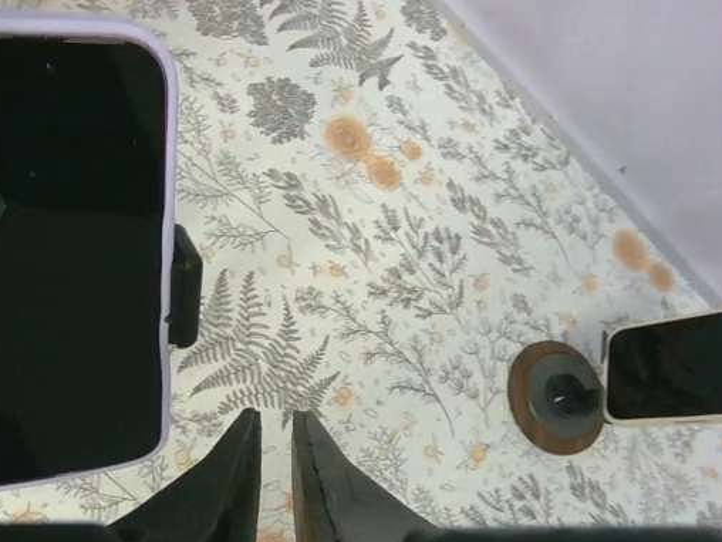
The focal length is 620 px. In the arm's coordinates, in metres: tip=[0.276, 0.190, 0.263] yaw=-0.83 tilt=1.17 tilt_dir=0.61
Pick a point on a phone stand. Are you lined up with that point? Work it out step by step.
Phone stand: pixel (556, 390)
Where the gripper would land if lowered vertically: (159, 483)
Offset right in the image ≈ 0.309 m
Offset up in the image ≈ 0.078 m
Image right, in the arm's axes = (cos(yaw), sin(yaw)) = (cos(-0.83), sin(-0.83)) = (0.675, -0.738)
Image up, in the arm's axes = (-sin(yaw), cos(yaw)) = (0.738, 0.675)
Move = offset right * image right + offset up * image up = 0.309 * (0.675, -0.738) + 0.078 * (0.738, 0.675) = (0.266, -0.175) m
Goal = tip + move = (0.276, 0.190) + (0.266, -0.175) = (0.542, 0.015) m
Length of the move = sqrt(0.266^2 + (-0.175)^2) = 0.318 m
Lined up (within 0.02 m)? 0.318 >= 0.02, so no
